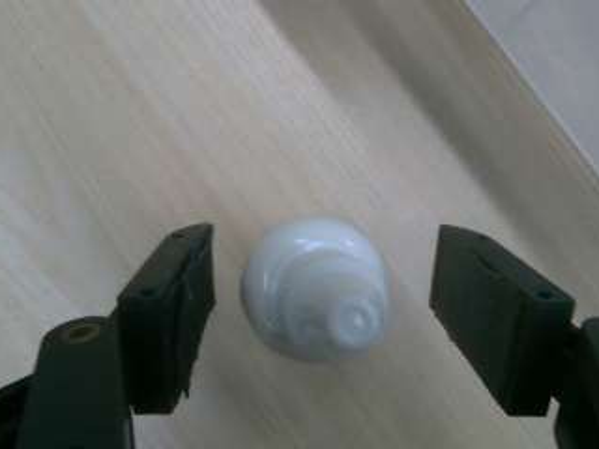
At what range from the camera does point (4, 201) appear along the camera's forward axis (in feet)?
0.40

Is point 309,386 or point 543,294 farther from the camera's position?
point 309,386

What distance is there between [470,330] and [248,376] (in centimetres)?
7.2

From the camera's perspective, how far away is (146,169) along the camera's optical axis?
128 millimetres

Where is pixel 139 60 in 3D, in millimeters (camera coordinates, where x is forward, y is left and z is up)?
(128, 52, 53)

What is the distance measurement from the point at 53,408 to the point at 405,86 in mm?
129

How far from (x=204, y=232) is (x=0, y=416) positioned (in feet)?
0.16

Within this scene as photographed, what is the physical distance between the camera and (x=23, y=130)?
0.12 metres

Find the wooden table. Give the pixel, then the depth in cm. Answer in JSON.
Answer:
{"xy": [30, 141], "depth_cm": 12.4}

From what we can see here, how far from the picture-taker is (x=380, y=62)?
0.447 ft

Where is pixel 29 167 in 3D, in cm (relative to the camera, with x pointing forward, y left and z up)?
(12.4, 8.5, 1.8)

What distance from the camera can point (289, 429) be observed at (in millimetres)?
130

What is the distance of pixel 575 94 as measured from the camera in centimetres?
14.3

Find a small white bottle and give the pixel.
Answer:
(315,290)

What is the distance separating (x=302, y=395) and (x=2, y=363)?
94 mm

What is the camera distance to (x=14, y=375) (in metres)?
0.12

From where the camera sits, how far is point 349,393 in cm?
13.2

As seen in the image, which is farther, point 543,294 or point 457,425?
point 457,425
